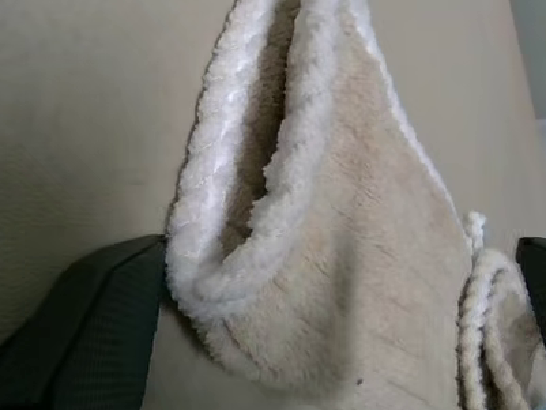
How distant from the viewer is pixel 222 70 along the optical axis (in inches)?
4.31

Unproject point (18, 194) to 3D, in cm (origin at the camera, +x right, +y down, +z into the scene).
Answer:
(-3.6, -0.2, 7.7)

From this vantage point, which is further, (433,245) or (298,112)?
(433,245)

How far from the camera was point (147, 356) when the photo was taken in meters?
0.085

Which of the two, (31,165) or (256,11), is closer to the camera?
(31,165)

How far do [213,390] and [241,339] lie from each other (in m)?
0.012

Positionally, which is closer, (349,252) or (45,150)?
(45,150)

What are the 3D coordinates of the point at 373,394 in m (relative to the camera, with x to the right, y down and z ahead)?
(0.027, 0.050, 0.141)

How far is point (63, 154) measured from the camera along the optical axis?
83 mm

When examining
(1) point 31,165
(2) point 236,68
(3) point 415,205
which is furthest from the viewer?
(3) point 415,205

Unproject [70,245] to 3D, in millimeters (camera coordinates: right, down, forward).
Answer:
(-31, 6, 83)

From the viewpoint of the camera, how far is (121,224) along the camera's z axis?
9.1cm

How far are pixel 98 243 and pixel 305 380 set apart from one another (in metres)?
0.060

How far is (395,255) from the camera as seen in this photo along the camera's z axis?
161mm

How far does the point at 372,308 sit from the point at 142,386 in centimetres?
7.8

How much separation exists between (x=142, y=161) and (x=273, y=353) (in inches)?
1.87

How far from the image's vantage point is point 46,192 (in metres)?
0.081

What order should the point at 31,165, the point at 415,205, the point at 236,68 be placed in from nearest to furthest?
the point at 31,165 < the point at 236,68 < the point at 415,205

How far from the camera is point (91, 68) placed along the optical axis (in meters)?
0.089

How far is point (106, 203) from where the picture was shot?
0.089m

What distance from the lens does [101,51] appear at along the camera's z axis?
91mm

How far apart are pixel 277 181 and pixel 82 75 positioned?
38mm

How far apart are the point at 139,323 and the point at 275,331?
0.036 meters
